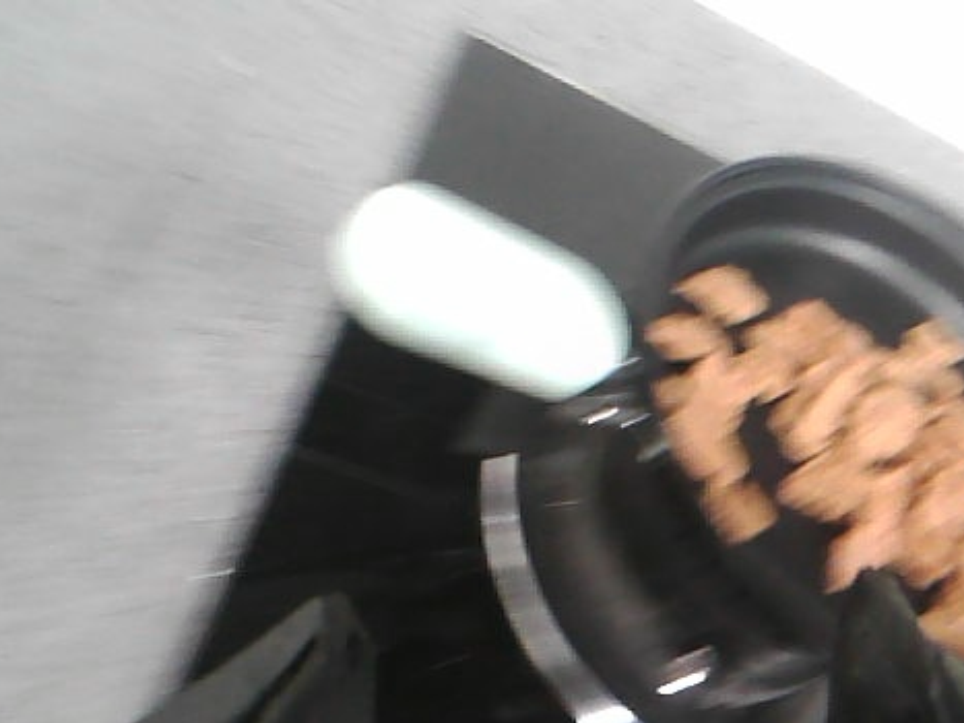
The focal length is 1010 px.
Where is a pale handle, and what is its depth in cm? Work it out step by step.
Location: (446, 279)
Opposite edges: (341, 227), (616, 365)
Size in the image = √((616 - 341)² + (365 - 227)²) = 308 px
Real size ≈ 6.1 cm
Distance from the camera = focal length × real size / size in the image = 1010 × 6.1 / 308 = 20.0 cm
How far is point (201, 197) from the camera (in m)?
0.315
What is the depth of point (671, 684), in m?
0.290
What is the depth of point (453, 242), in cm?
19.1
